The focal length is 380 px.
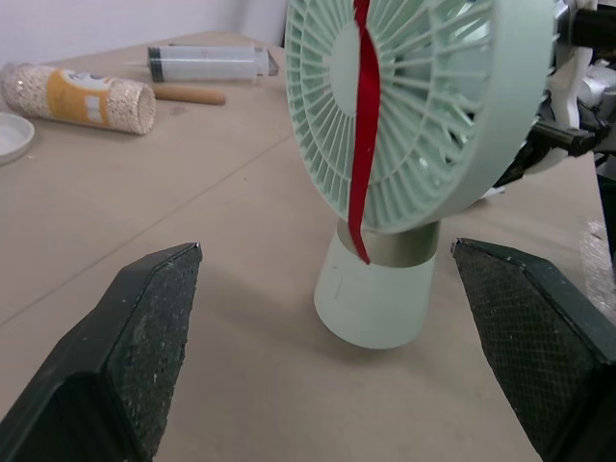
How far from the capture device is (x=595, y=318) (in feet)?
0.202

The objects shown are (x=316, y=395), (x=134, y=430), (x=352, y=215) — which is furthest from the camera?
(x=316, y=395)

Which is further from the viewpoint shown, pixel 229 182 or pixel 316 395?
pixel 229 182

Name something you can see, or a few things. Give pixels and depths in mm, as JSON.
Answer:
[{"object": "red ribbon", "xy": [362, 134], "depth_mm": 153}]

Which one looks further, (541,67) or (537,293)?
(541,67)

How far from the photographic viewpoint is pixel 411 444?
0.701ft

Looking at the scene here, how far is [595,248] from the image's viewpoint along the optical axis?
40.2 centimetres

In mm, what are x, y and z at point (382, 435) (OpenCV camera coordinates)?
(43, 120, 215)

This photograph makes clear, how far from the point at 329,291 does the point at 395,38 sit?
0.512ft

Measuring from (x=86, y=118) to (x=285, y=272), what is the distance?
0.281 meters

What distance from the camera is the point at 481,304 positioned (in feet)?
0.288

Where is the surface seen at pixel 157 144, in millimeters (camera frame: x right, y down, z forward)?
(-167, -92, 414)

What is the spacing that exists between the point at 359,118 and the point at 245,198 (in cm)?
23.0

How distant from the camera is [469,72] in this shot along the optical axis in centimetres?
10.5

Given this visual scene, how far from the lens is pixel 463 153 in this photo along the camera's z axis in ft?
0.376

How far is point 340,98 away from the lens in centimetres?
17.0

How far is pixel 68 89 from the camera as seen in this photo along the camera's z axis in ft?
1.255

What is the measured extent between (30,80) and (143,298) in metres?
0.441
